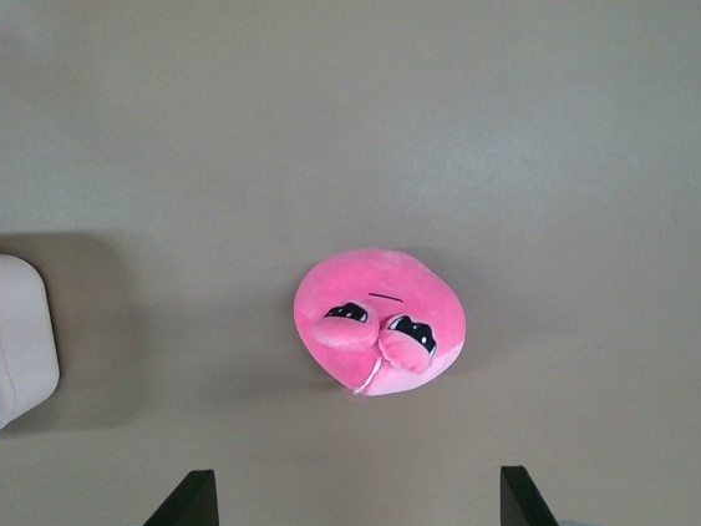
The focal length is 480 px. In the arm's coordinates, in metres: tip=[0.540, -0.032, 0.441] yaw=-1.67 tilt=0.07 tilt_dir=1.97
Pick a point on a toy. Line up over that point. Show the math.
Toy: pixel (379, 322)
Where the gripper would land: (395, 321)
Error right in the image: about -0.016 m
Error up in the image: about -0.002 m
Image right, in the arm's axes = (cos(yaw), sin(yaw)) = (cos(-1.67), sin(-1.67)) = (-0.099, -0.995)
Image up, in the arm's axes = (-sin(yaw), cos(yaw)) = (0.995, -0.099)
Move = error right * image right + error up * image up = -0.016 * (-0.099, -0.995) + (-0.002) * (0.995, -0.099) = (0.000, 0.016) m
New position = tip + move = (0.540, -0.032) + (0.000, 0.016) = (0.540, -0.016) m
Distance to move = sqrt(0.000^2 + 0.016^2) = 0.016 m
Lined up before moving (within 0.02 m)? 0.016 < 0.02, so yes
